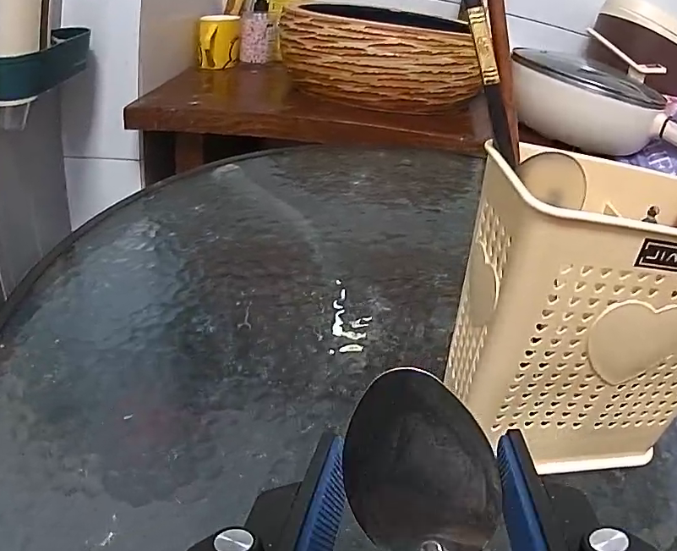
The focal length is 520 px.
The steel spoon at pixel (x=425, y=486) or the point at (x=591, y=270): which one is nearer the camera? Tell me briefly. The steel spoon at pixel (x=425, y=486) is closer.
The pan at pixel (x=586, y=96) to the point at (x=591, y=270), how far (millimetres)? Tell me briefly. roughly 629 millimetres
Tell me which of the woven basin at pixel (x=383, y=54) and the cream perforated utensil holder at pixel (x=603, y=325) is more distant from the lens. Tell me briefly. the woven basin
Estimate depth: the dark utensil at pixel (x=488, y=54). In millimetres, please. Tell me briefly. The depth is 186 millimetres.
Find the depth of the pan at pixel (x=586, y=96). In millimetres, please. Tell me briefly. Around 676 millimetres.
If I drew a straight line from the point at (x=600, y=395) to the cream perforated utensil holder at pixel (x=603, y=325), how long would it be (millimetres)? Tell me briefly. ~49 millimetres
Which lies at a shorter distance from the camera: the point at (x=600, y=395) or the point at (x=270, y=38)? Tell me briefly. The point at (x=600, y=395) is the nearer one.
